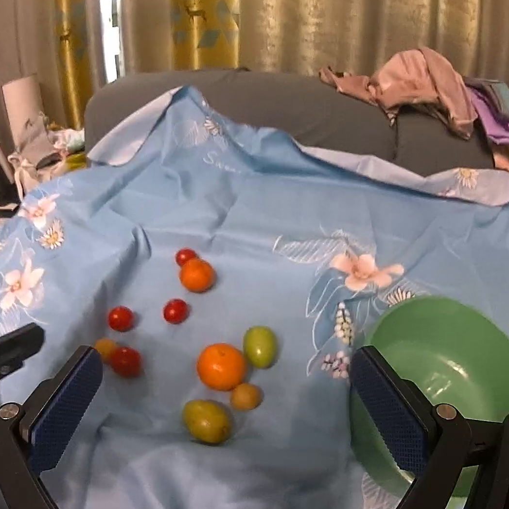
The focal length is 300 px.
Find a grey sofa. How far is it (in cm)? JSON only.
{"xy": [277, 97], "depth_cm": 57.2}
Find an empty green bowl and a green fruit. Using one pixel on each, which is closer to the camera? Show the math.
Empty green bowl: pixel (452, 365), depth ≈ 25.3 cm
Green fruit: pixel (259, 345), depth ≈ 28.0 cm
Compare the depths: 25.3 < 28.0
Closer: empty green bowl
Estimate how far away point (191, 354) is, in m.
0.300
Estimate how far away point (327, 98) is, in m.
0.559
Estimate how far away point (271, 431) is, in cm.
23.1
